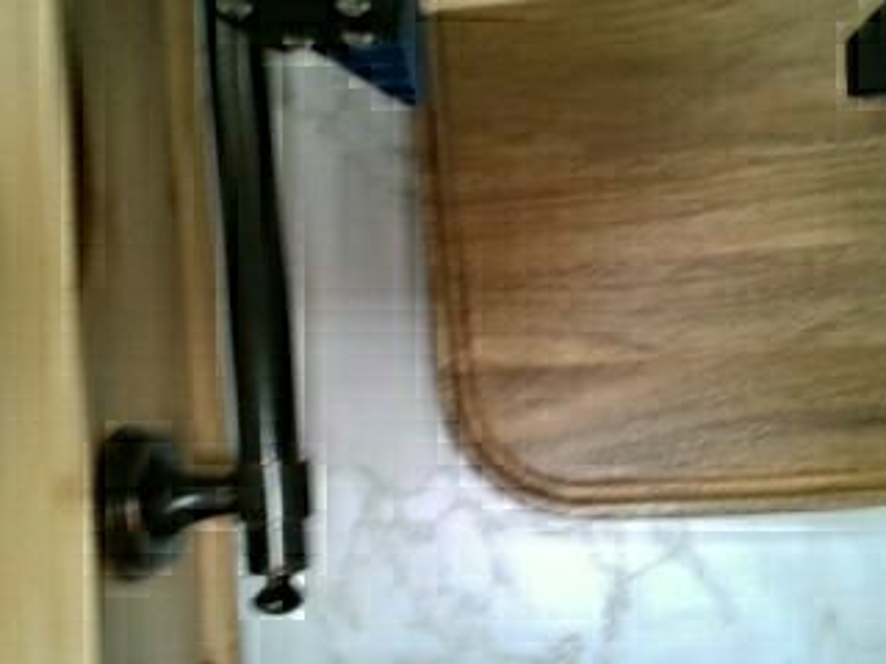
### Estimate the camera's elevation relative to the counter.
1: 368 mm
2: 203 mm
1

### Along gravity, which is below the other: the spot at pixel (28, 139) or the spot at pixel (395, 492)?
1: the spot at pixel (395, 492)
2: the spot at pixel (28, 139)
1

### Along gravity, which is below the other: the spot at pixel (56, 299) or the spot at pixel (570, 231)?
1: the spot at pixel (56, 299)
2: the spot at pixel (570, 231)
2

